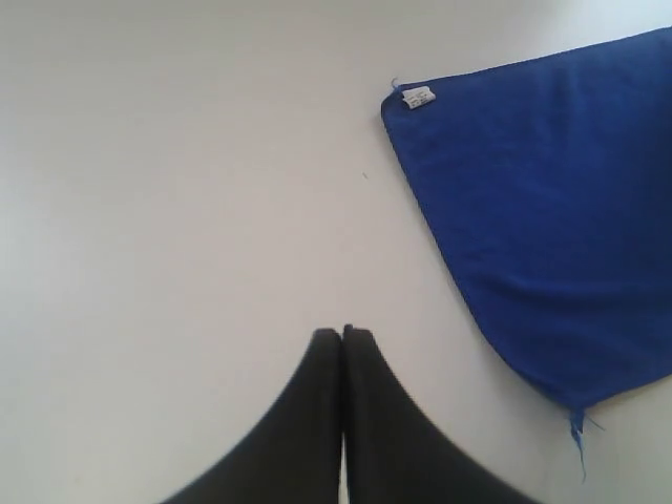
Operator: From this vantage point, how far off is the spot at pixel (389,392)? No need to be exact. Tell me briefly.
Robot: Depth: 9 centimeters.
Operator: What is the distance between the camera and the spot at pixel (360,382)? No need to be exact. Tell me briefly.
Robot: 9 centimeters from the camera.
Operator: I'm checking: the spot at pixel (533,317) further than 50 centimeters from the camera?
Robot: nope
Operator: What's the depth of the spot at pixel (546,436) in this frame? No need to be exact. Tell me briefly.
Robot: Close to 33 centimeters.
